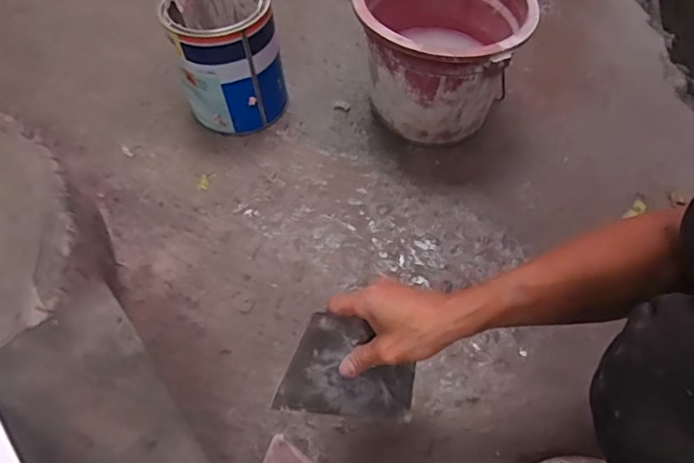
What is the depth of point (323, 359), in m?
0.51
